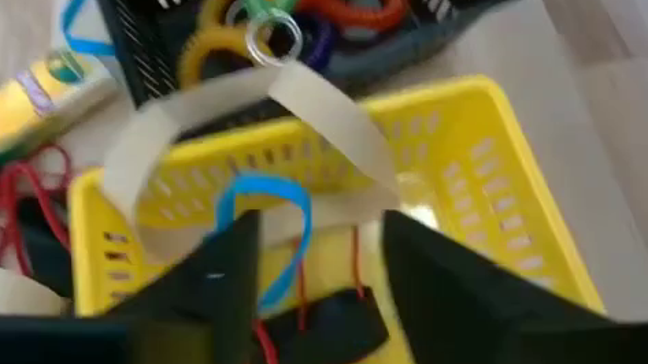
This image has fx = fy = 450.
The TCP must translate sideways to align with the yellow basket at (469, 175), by 0.063 m right.
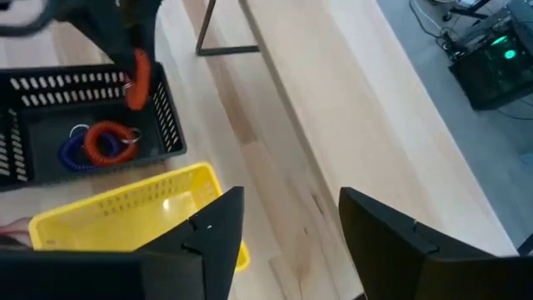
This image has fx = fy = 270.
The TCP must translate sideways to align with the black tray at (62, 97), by 0.230 m left.
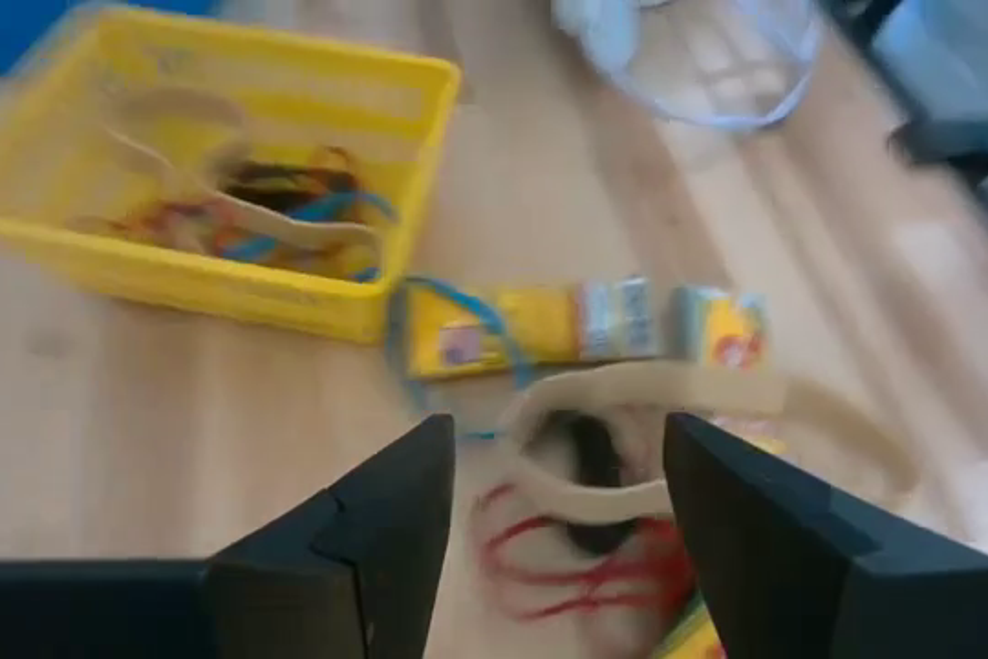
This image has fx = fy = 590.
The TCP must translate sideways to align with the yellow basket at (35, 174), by 0.185 m left.
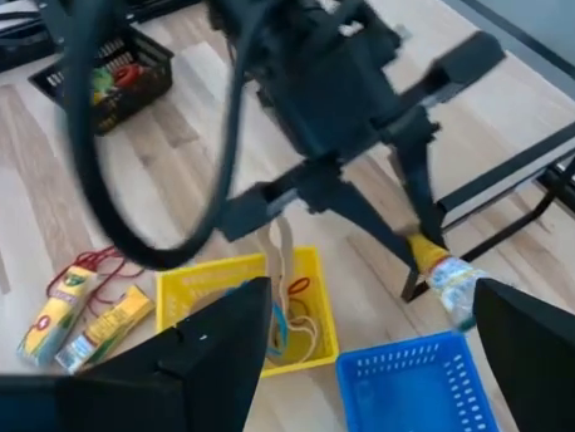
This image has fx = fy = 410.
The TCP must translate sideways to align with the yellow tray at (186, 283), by 0.157 m left.
